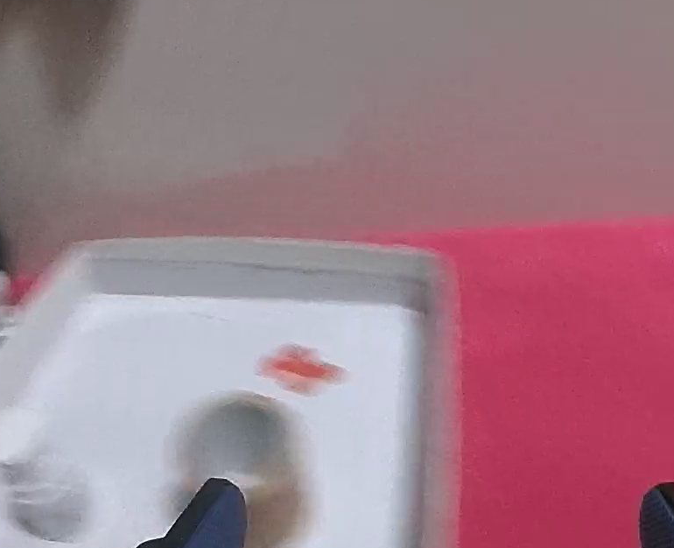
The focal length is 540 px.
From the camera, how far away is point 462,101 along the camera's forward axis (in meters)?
0.35

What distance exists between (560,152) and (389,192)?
0.438ft

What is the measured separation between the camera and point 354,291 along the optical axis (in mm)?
333

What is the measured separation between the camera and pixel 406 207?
396 millimetres

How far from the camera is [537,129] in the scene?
368 millimetres

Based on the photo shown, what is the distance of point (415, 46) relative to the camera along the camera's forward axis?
33.4cm

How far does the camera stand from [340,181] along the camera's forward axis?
38.2 cm

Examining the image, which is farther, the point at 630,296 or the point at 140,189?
the point at 140,189

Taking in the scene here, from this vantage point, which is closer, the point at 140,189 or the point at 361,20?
the point at 361,20

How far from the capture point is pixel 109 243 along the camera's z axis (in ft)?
1.13

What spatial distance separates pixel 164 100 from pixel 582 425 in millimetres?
322

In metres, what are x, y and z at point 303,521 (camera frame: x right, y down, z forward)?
(-0.017, 0.101, 0.208)

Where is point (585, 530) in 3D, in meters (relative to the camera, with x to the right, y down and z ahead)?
(0.104, 0.109, 0.193)

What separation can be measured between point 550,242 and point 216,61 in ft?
0.90

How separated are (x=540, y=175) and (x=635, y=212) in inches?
3.98

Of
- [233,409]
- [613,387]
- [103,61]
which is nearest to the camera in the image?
[233,409]

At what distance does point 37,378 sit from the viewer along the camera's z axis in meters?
0.30
